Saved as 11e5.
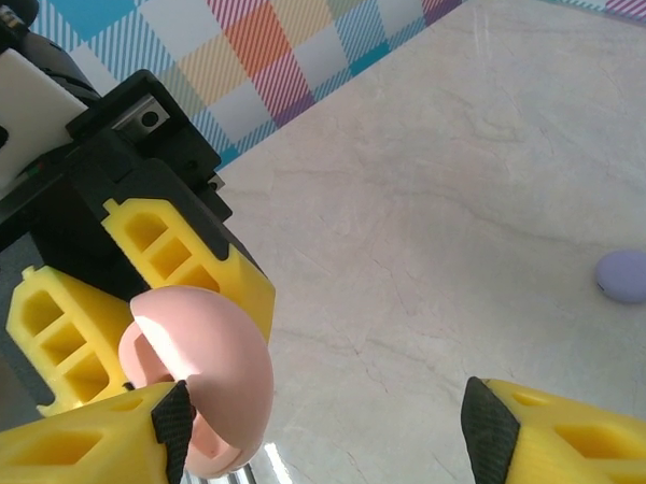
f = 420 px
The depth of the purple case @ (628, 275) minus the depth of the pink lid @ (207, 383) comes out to 28.2cm.
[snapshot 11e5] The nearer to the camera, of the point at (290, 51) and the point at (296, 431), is the point at (296, 431).
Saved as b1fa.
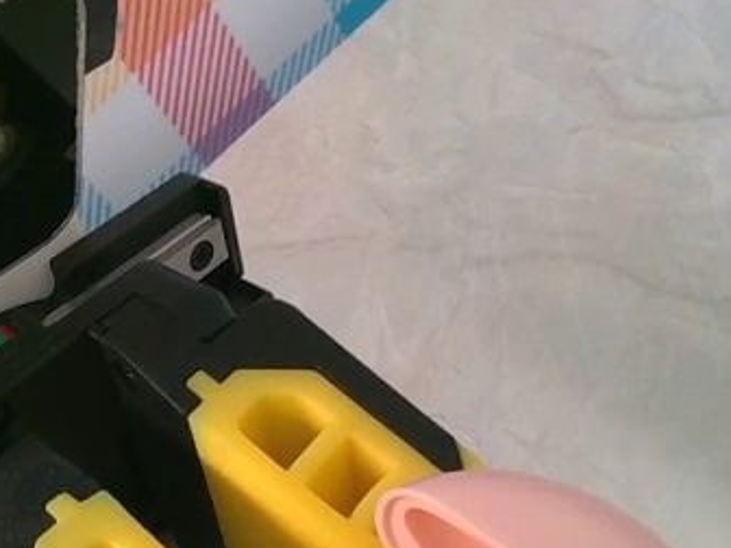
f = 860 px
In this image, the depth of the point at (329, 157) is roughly 64.9cm.
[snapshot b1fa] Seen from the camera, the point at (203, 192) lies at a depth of 15.4cm.
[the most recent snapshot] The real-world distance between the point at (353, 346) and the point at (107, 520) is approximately 42.4cm.
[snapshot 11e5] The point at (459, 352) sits 40.5cm from the camera.
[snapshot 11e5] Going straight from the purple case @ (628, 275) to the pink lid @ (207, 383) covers 40.9cm.
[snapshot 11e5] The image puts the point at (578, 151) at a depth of 48.6cm.
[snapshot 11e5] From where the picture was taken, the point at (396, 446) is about 37.7cm away.
